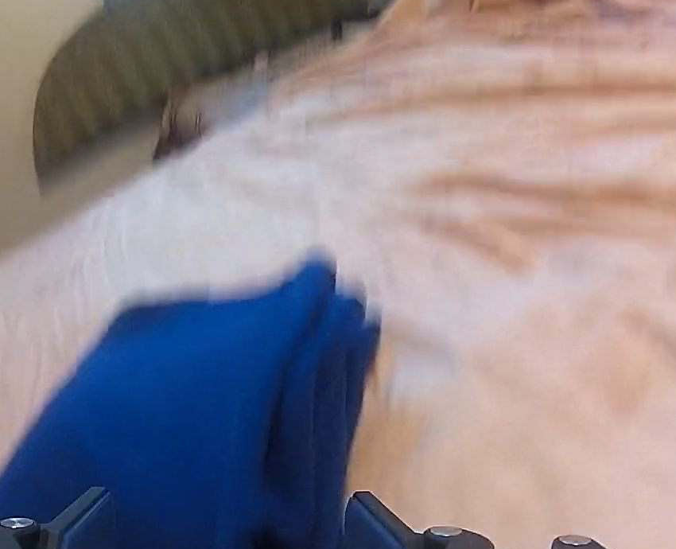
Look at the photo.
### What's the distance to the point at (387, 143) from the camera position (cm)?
57.3

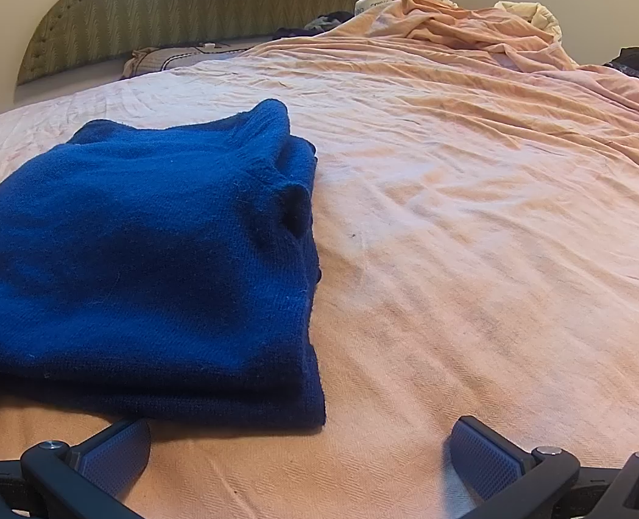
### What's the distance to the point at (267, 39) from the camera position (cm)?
165.1

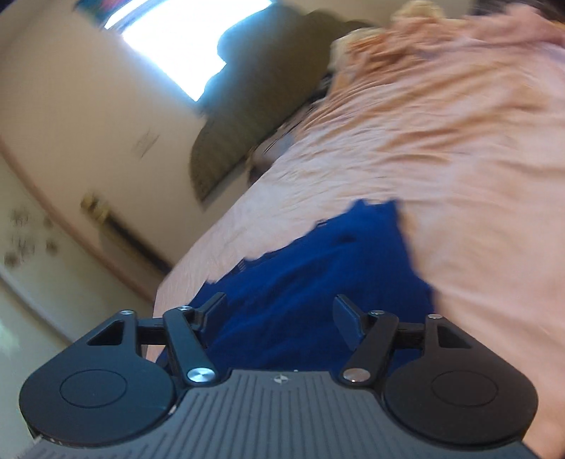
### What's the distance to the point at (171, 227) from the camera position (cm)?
157.3

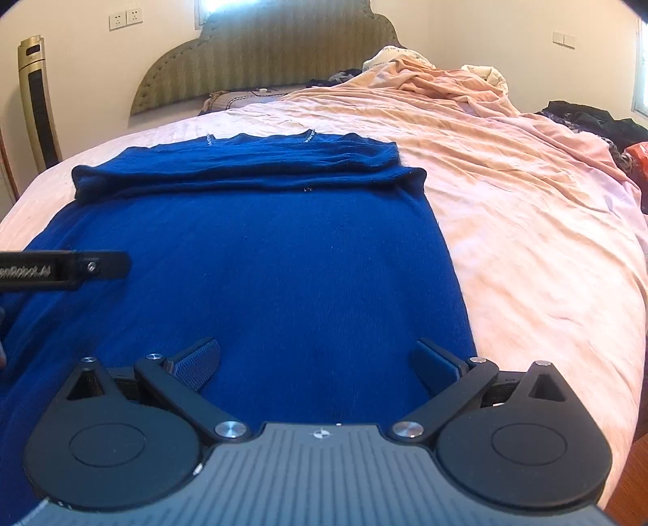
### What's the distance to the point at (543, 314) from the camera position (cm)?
15.6

